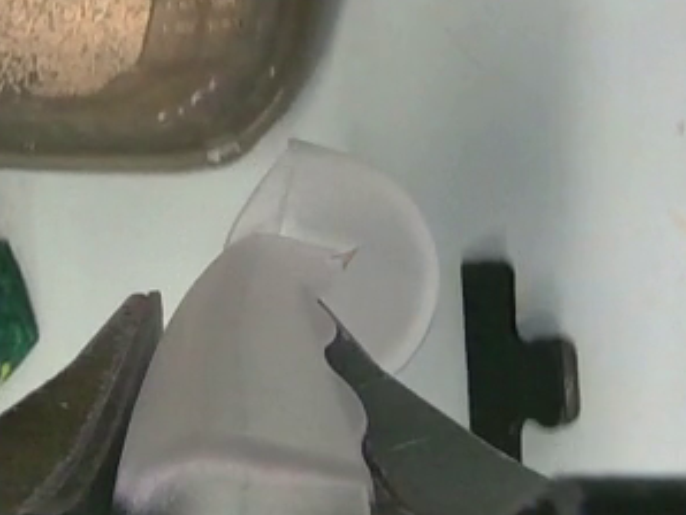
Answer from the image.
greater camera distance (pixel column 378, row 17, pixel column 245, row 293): Pixel column 378, row 17
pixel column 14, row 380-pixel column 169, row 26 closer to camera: Pixel column 169, row 26
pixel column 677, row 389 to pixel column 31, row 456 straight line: 33.0 cm
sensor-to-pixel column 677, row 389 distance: 36.9 cm
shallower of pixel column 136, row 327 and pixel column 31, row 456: Pixel column 31, row 456
